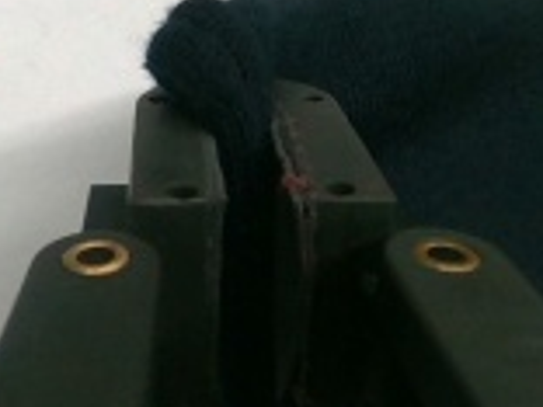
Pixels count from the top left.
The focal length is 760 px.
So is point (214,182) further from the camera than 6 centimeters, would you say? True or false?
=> true
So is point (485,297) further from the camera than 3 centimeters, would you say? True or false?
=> true
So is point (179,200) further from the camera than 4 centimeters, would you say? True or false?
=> true
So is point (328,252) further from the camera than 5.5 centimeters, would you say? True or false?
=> true
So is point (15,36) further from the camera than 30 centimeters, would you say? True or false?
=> false
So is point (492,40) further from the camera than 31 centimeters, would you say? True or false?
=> false
